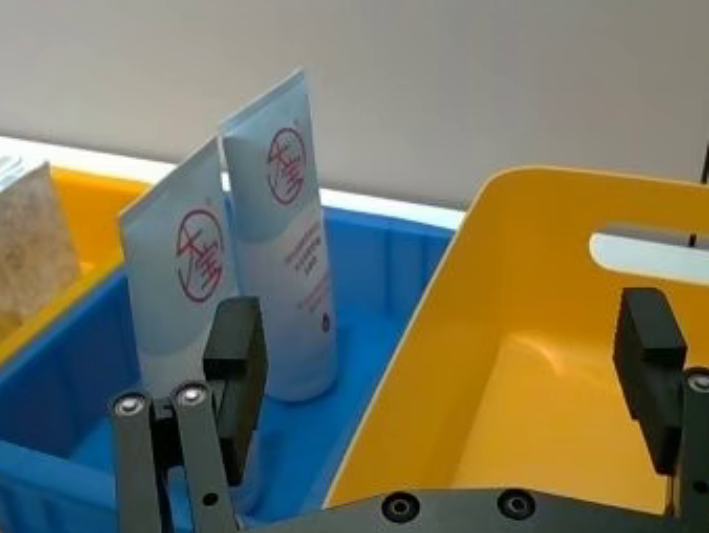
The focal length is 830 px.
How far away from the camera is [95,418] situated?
0.457 m

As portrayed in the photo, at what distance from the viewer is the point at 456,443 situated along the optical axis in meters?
0.433

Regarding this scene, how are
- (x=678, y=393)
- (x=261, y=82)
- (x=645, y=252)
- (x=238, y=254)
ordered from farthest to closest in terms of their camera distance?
(x=261, y=82) > (x=645, y=252) > (x=238, y=254) > (x=678, y=393)

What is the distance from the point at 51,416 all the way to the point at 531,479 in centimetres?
24.3

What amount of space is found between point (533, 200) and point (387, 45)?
0.722 ft

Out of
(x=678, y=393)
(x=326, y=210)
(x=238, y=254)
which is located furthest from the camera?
(x=326, y=210)

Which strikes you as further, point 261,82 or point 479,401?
point 261,82

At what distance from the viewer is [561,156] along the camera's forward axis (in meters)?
0.622

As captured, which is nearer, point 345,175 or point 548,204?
point 548,204

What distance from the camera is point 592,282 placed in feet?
1.577

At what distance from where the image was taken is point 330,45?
63.8cm

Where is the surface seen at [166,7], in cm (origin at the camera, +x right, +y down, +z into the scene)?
(-15.2, -21.1, 67.1)

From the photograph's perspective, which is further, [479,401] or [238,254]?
[479,401]

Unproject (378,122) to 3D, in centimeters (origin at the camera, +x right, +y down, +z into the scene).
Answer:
(2.0, -11.6, 66.0)

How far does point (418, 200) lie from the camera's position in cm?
68.5

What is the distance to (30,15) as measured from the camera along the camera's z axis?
0.723 metres

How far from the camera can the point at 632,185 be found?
442 millimetres

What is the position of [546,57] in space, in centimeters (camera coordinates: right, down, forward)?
(14.0, -15.2, 58.5)

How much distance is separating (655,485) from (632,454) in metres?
0.023

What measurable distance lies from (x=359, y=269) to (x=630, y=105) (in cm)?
23.7

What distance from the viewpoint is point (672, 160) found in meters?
0.593

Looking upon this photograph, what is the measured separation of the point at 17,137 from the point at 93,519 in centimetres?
54.6

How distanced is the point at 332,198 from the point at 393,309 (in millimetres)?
183
